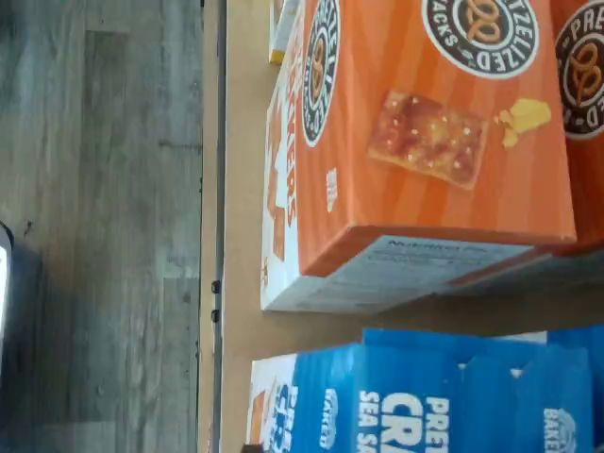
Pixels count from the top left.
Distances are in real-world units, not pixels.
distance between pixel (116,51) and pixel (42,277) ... 46.7 centimetres
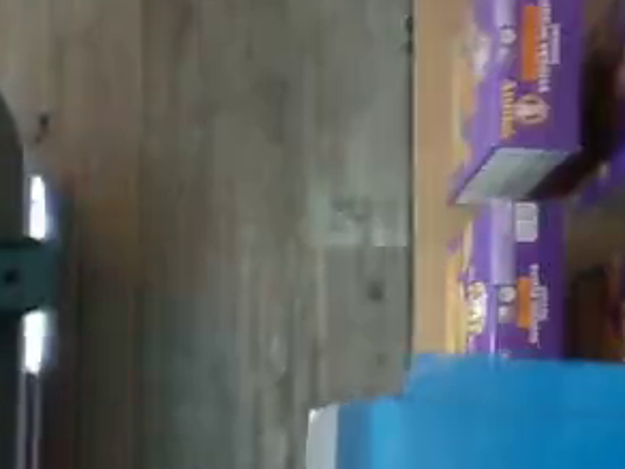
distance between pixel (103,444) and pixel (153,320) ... 10.7 centimetres
